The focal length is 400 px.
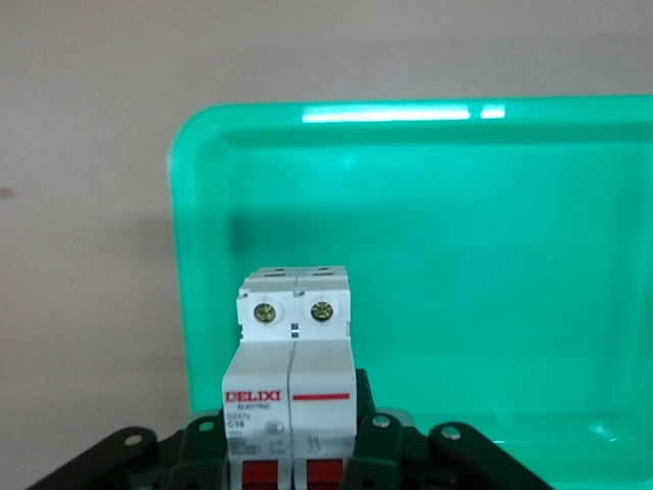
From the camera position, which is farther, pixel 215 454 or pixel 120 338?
pixel 120 338

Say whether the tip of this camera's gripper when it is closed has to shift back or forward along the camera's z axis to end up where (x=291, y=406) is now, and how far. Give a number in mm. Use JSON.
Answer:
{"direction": "back", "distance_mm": 57}

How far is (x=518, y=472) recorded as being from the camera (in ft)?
0.304

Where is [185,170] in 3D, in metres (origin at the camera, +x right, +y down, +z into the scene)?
(-0.086, -0.045, 0.234)

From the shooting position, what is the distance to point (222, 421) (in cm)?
11.8

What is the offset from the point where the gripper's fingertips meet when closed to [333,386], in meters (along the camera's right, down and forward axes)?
(0.012, -0.022, -0.056)

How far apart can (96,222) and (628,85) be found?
0.359 meters

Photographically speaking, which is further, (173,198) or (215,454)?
(173,198)

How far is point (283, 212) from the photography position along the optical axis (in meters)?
0.265

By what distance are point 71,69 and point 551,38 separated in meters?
0.303

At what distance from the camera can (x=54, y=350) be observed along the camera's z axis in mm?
293

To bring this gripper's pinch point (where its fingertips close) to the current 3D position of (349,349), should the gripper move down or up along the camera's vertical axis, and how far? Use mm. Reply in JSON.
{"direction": "up", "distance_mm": 28}

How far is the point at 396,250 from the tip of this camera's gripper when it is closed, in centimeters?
13.1

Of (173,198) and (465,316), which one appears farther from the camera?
(465,316)

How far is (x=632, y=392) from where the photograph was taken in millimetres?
276

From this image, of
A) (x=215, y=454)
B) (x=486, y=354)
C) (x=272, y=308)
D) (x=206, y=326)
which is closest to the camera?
(x=215, y=454)

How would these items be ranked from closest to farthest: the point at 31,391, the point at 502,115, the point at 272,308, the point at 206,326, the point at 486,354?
1. the point at 272,308
2. the point at 502,115
3. the point at 206,326
4. the point at 486,354
5. the point at 31,391

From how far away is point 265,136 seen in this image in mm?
239

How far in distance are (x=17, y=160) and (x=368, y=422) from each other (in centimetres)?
29.0

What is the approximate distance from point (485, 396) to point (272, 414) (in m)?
0.229

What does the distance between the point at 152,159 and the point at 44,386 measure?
0.196m

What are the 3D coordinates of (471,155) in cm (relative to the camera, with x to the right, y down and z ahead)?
(9.2, -5.9, 25.4)

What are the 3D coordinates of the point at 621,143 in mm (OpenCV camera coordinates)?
(185, -65, 246)

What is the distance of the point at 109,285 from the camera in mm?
281

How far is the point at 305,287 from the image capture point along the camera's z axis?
5.13 inches

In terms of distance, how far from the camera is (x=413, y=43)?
0.798ft

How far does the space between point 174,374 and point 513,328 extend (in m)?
0.248
